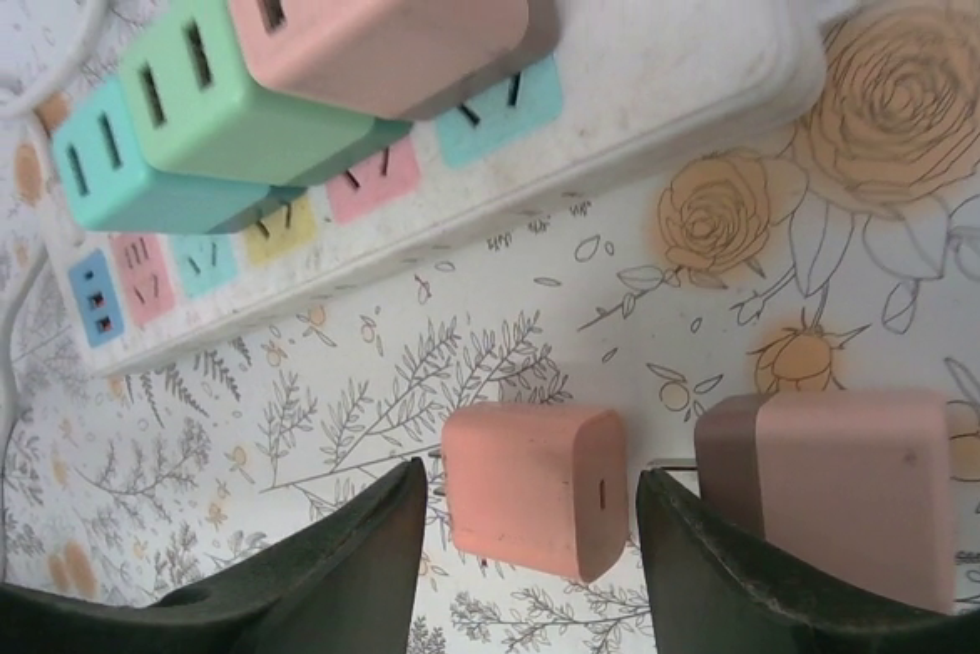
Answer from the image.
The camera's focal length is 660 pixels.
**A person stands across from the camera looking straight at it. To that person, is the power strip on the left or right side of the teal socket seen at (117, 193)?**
left

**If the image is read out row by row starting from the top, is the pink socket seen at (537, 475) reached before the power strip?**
no

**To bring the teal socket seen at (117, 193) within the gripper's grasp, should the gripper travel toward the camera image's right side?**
no

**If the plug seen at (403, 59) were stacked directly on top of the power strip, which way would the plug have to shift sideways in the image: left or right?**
right

